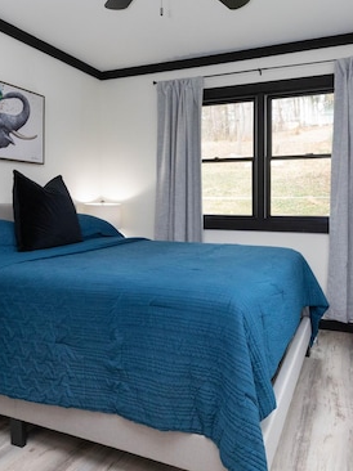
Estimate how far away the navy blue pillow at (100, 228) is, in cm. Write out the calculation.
Edge pixels: (82, 237), (123, 235)
True size ≈ 33.6 cm
Size in the image = sqrt((123 - 82)^2 + (237 - 235)^2) = 41 px
Focal length ≈ 390 px
Distance from the camera = focal length * true size / size in the image = 390 * 33.6 / 41 = 319.6 cm
